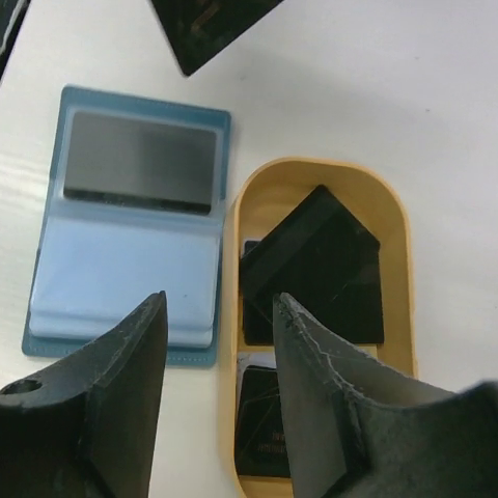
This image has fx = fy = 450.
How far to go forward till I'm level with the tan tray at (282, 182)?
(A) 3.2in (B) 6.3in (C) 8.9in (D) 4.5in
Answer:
(D) 4.5in
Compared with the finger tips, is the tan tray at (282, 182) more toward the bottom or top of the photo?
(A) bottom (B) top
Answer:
(B) top
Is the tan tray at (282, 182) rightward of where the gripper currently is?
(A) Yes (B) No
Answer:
(A) Yes
